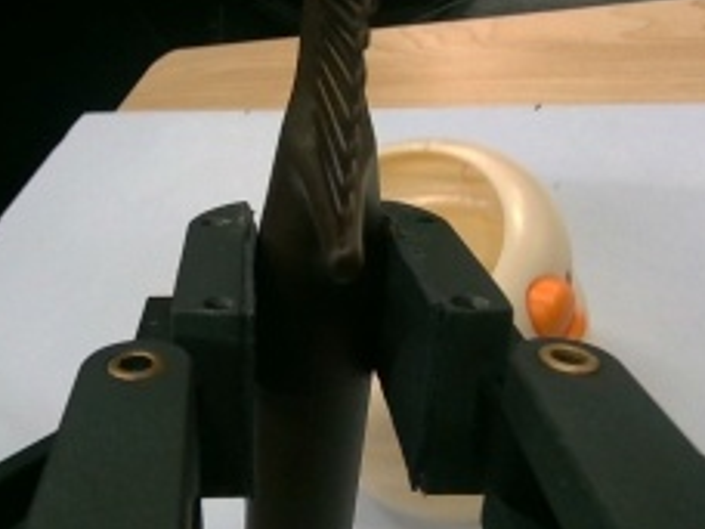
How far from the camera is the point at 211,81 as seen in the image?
1.795ft

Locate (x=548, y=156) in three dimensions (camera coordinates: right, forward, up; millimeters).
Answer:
(91, 331, 51)

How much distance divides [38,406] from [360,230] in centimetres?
33.9

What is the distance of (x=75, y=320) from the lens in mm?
400

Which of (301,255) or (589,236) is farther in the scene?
(589,236)

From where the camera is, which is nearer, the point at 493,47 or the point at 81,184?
the point at 493,47

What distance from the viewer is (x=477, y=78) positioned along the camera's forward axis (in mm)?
416

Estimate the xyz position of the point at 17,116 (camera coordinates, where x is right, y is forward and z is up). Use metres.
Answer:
(-0.567, 1.076, 0.252)

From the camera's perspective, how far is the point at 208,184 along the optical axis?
427 millimetres

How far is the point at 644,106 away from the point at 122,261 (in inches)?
11.87

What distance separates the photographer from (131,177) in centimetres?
47.2

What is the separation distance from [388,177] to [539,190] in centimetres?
5.5

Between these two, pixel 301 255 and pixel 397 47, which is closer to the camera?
pixel 301 255

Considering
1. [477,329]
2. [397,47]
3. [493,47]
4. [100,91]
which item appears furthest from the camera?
[100,91]

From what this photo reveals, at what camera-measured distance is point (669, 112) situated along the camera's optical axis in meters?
0.32

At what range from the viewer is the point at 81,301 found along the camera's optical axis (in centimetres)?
40.9

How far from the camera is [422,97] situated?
0.42m

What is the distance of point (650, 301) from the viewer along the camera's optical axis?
0.27 meters

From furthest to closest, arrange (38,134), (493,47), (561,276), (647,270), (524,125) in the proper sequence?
(38,134) > (493,47) > (524,125) > (647,270) > (561,276)

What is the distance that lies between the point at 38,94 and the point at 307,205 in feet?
3.88

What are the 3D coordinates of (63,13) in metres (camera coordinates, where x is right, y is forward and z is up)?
(-0.508, 1.130, 0.442)

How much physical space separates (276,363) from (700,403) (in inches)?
7.59

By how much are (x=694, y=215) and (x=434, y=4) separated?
1496mm
